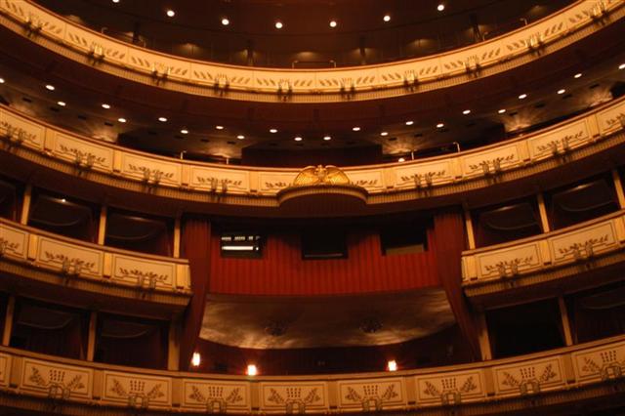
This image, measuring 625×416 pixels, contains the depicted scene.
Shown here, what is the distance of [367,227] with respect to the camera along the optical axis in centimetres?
2366

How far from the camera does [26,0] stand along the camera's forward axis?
2150cm

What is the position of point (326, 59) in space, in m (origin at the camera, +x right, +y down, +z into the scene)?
(0.51, -5.39, 28.47)

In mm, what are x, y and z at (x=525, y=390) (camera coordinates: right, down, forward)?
(4986, 4256, 18375)

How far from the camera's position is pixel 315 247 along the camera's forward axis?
938 inches

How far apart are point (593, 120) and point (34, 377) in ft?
50.5

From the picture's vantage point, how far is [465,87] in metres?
23.6

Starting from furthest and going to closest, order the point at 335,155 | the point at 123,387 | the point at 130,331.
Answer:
the point at 335,155, the point at 130,331, the point at 123,387

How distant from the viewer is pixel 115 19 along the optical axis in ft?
87.4

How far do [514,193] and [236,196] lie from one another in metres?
7.96

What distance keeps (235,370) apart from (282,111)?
317 inches

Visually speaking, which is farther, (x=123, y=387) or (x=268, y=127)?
(x=268, y=127)

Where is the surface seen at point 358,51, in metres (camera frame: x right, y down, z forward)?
(1.67, -5.66, 28.38)

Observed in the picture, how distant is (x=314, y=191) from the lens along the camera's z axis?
21516 millimetres

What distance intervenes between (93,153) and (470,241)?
35.5 ft

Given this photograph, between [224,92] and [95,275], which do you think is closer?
[95,275]

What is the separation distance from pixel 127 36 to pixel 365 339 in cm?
1283

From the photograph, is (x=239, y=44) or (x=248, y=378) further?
(x=239, y=44)

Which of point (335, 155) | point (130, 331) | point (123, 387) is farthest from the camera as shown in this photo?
point (335, 155)

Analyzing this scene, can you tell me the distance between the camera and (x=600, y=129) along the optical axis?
20891 millimetres

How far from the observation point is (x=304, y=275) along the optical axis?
22.6m

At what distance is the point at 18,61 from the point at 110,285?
22.1 feet

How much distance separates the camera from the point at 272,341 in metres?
23.9
